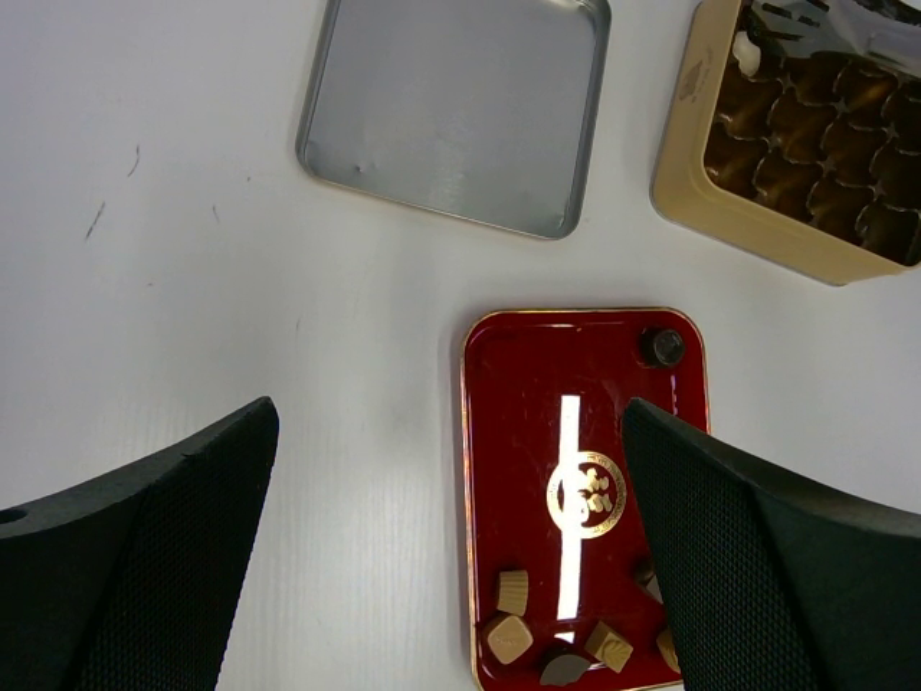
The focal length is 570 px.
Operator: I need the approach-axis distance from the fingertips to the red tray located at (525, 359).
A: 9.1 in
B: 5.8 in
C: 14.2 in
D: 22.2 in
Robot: B
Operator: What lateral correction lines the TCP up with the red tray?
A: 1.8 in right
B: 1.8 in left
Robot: A
